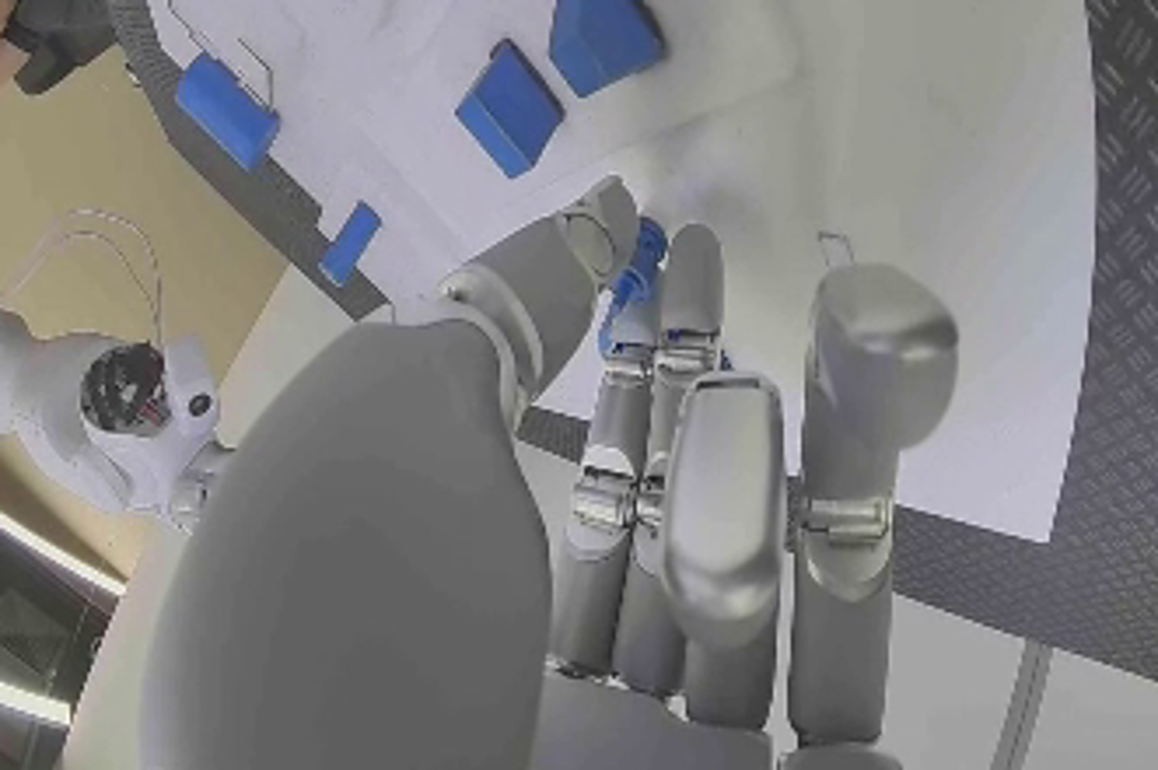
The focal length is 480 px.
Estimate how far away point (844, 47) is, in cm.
6.6
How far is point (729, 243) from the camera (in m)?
0.123
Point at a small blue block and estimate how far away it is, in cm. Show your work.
Pixel: (512, 110)
Opposite edges: (482, 75), (540, 145)
Size in the image = sqrt((540 - 482)^2 + (145 - 75)^2) = 91 px
Real size: about 2.0 cm
Distance from the camera = focal length * real size / size in the image = 480 * 2.0 / 91 = 10.5 cm
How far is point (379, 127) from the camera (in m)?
0.186
